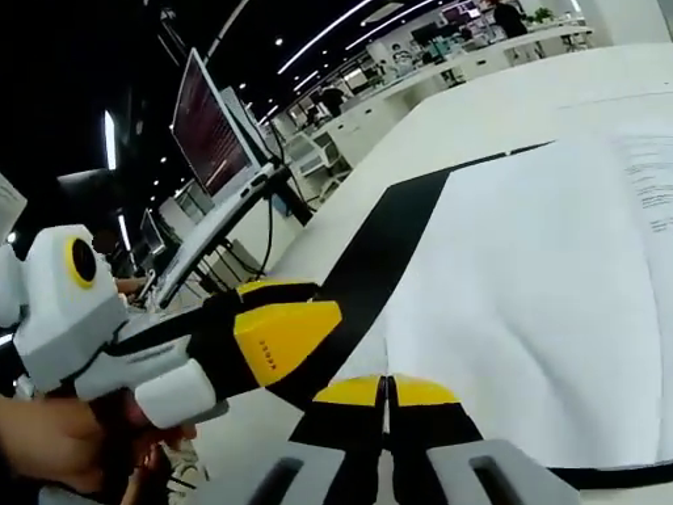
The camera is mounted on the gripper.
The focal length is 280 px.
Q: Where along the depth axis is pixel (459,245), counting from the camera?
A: Estimated at 20 cm.
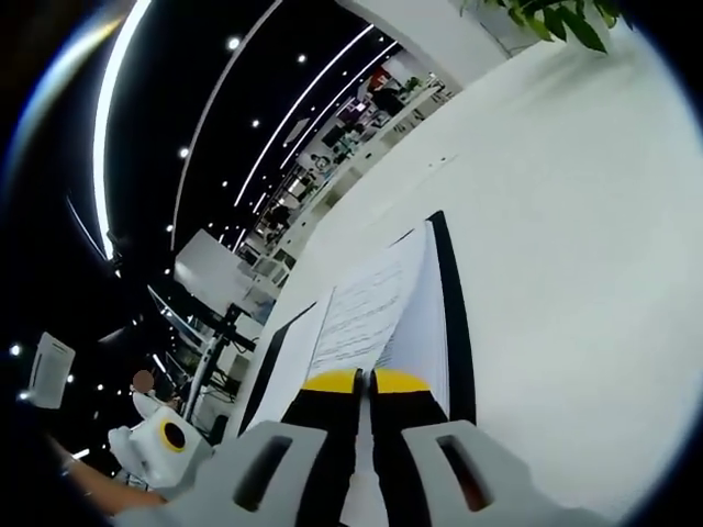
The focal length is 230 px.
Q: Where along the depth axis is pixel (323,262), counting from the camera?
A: Estimated at 57 cm.
